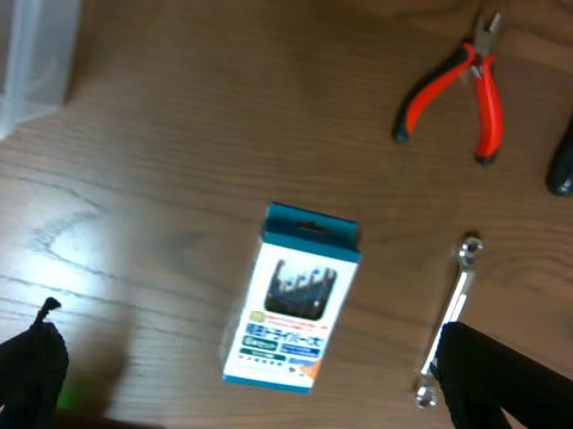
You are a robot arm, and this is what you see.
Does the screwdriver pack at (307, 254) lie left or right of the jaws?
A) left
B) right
B
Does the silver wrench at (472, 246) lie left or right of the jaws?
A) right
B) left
A
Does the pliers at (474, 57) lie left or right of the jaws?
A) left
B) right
B
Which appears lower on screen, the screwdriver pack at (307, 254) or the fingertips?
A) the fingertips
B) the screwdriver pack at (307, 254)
A
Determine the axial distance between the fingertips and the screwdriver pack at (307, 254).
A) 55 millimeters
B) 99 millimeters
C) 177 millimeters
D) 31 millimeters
C
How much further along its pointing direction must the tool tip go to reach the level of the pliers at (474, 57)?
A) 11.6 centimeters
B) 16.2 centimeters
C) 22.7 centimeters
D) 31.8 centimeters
C
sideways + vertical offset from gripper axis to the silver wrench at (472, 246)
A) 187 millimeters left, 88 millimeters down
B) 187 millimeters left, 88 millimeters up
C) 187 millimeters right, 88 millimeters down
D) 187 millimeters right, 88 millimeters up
C
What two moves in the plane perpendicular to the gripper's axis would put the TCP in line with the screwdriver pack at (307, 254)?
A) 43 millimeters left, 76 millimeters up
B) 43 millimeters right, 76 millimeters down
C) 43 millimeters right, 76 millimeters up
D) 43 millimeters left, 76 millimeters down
B
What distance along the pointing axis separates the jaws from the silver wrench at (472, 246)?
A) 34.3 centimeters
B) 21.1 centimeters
B
